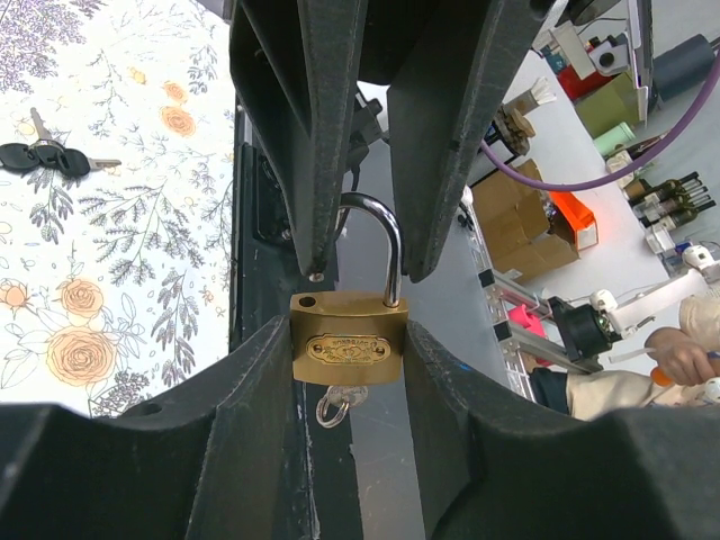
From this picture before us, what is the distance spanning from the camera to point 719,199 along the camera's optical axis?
2.017 metres

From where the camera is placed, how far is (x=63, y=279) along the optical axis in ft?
0.972

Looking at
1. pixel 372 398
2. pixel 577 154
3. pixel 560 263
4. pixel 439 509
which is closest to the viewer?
pixel 439 509

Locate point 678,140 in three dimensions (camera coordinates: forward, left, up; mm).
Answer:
(2178, -1638, 669)

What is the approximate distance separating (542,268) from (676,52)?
1248 millimetres

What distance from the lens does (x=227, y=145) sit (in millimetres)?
479

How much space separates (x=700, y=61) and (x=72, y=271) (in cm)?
278.3

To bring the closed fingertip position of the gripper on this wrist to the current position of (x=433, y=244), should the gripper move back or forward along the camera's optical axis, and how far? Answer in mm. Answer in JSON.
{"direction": "back", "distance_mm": 24}

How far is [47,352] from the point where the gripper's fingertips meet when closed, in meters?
0.225

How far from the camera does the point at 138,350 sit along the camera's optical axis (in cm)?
31.2

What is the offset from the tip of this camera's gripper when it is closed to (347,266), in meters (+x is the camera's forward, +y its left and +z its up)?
(0.386, 0.004, 0.028)

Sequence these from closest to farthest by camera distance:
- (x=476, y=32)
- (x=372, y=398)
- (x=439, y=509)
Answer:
(x=439, y=509), (x=476, y=32), (x=372, y=398)

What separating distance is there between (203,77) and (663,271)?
218.1 centimetres

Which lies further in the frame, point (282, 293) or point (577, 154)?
point (577, 154)

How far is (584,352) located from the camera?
3.049 ft

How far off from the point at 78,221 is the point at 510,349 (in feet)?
2.213

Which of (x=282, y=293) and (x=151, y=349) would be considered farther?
(x=282, y=293)

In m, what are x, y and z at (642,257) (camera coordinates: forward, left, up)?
(2.044, -1.365, 0.080)

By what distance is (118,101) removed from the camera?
0.398m

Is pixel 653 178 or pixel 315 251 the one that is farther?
pixel 653 178

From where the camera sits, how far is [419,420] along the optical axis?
0.106 metres

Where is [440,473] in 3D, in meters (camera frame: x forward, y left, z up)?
(0.078, -0.016, -0.035)

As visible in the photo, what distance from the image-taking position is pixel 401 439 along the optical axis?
467mm

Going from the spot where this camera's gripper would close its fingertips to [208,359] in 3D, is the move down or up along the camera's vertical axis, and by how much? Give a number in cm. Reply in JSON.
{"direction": "down", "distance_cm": 4.9}

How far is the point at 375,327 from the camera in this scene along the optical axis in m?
0.138

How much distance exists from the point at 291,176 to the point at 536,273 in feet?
7.441

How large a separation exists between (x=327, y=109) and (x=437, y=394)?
6.8 cm
